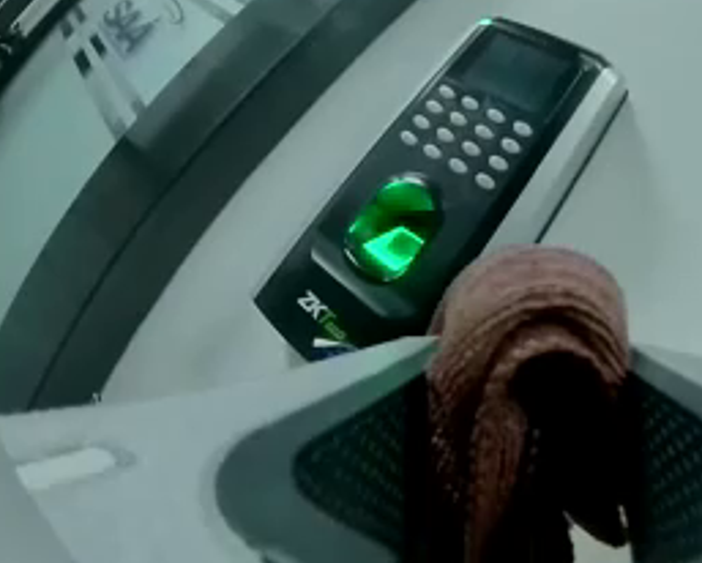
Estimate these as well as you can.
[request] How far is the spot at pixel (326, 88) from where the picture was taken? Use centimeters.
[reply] 25.1 cm
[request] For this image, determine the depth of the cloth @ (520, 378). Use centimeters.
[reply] 7.9 cm
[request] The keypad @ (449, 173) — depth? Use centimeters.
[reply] 16.4 cm
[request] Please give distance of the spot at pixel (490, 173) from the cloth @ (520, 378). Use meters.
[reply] 0.100 m
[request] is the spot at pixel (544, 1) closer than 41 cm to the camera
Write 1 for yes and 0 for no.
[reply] 1
